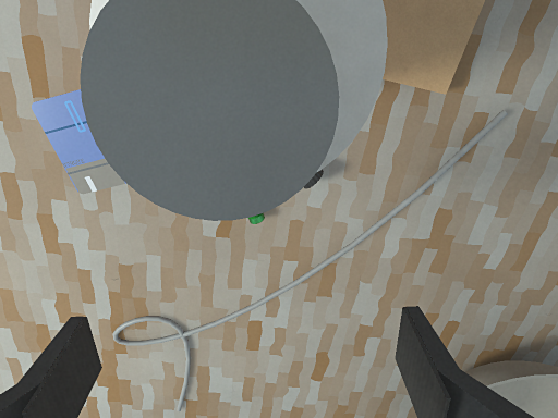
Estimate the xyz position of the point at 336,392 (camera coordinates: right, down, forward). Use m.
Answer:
(0.046, 0.148, 0.308)

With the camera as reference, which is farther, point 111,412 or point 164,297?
point 111,412

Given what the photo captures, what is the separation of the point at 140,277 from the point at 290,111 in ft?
0.762

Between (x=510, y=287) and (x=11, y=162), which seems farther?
(x=510, y=287)

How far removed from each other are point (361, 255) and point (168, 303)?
13.4 cm

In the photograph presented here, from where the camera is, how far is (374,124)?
20.6cm

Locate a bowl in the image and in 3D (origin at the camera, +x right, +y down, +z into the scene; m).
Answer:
(522, 392), at (0.195, 0.147, 0.306)

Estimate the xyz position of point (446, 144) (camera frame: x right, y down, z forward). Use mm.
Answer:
(93, -36, 212)

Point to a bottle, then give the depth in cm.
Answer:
(229, 96), 4.4 cm

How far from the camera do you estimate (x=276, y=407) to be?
31.5 centimetres

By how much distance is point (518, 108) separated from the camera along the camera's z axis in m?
0.203

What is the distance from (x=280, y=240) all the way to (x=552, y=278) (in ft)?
0.609

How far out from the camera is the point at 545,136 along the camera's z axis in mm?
211

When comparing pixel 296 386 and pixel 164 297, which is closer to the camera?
pixel 164 297

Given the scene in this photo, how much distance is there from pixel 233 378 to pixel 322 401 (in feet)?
0.250

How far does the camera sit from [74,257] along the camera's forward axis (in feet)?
0.796

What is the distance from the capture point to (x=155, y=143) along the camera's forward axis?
0.047m

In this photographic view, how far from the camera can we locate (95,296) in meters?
0.258

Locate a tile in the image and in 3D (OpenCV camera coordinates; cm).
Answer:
[427, 40], at (7.0, -7.9, 17.9)

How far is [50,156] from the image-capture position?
21.1 cm
